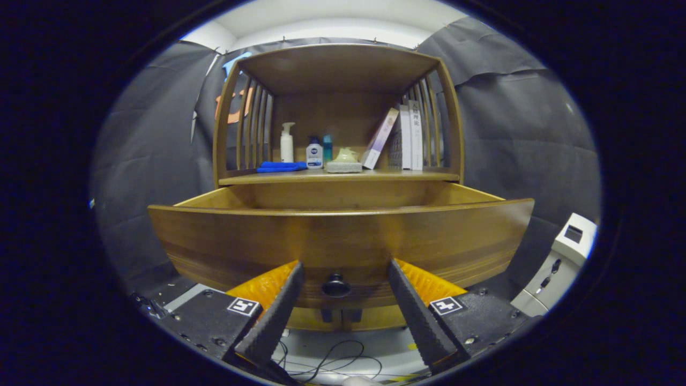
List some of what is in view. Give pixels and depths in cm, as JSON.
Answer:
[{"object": "small square black-and-white marker", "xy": [244, 306], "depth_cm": 5.8}]

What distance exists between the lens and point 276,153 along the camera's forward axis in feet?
2.045

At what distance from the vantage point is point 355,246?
0.137 meters

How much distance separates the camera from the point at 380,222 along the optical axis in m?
0.133

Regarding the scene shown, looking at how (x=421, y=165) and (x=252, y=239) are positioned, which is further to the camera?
(x=421, y=165)

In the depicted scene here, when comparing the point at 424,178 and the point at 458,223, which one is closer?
the point at 458,223

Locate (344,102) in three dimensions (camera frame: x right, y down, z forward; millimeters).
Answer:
(-14, -422, 587)

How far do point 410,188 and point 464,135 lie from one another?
0.713 m

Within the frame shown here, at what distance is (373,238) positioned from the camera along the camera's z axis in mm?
136

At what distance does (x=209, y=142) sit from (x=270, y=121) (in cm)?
63.0

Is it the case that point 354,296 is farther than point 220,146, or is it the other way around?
point 220,146

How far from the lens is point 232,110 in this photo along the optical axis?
78.1 cm

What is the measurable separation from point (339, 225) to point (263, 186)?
0.325 metres

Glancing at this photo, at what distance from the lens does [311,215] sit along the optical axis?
0.129 meters

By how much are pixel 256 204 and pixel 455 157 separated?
492 millimetres

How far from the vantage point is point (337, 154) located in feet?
2.093

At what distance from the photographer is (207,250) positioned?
0.439 ft

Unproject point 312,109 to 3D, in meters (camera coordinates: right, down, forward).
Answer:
(-0.141, -0.390, 0.589)
